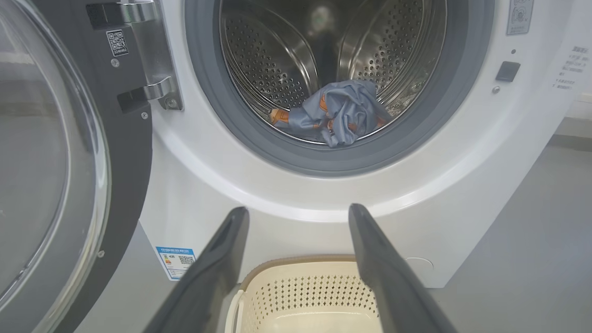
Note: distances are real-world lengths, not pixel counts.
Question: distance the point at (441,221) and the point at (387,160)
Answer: 14.4 cm

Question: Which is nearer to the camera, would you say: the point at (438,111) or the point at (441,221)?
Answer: the point at (438,111)

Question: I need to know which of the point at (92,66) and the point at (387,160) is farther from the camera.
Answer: the point at (387,160)

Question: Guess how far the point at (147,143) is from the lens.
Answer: 27.2 cm

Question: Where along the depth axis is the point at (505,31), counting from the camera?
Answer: 24.6 cm

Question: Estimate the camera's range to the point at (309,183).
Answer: 37.1 cm

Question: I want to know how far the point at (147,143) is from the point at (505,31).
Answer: 38.6 cm

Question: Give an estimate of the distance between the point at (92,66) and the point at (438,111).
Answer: 34.5 cm

